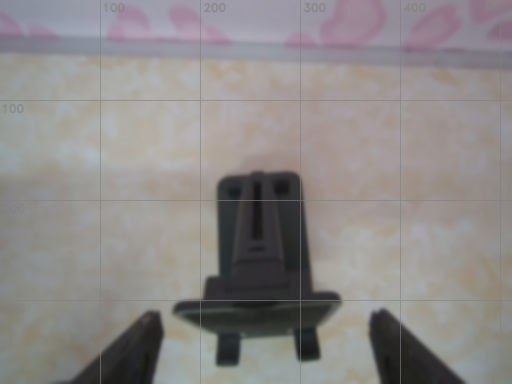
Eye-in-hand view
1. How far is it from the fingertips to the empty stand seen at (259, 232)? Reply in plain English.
Roughly 5.0 cm.
